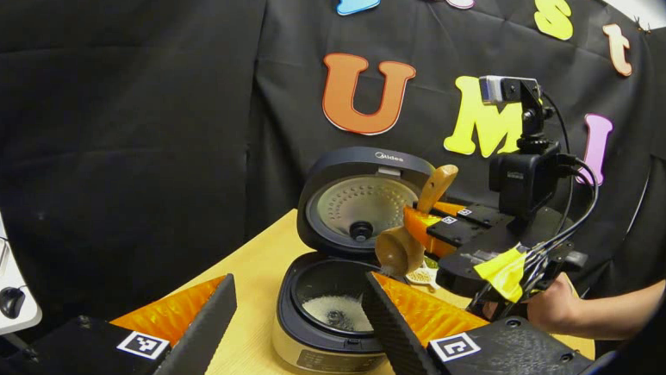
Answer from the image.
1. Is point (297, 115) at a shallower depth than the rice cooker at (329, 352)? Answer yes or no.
no
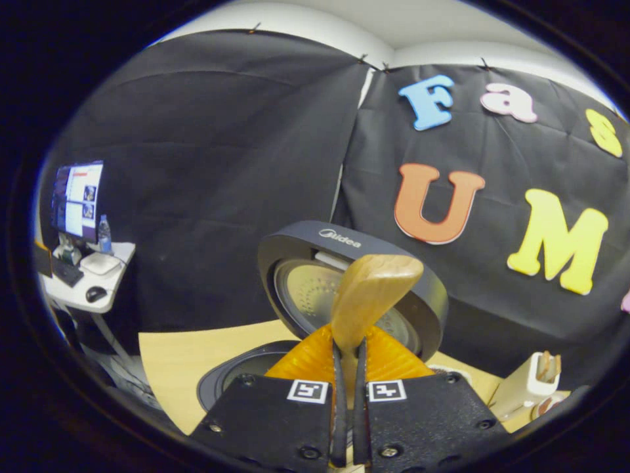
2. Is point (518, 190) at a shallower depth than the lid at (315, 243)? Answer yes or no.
no
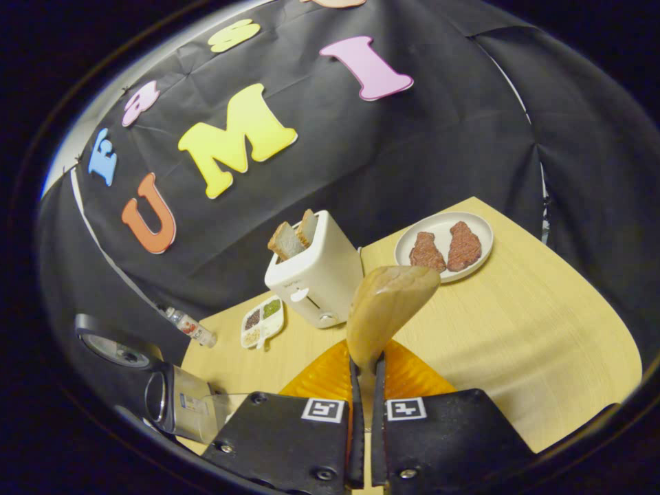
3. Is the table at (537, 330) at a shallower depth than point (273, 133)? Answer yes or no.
yes
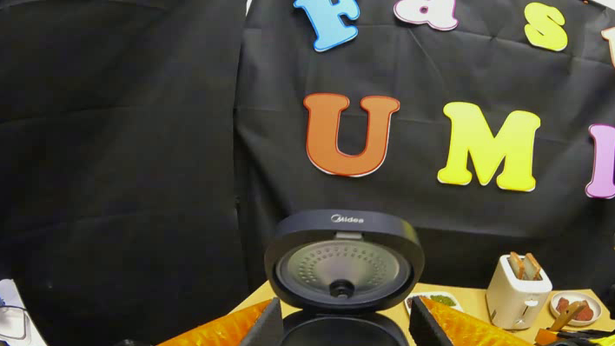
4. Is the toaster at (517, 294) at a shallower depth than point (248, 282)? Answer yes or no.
yes
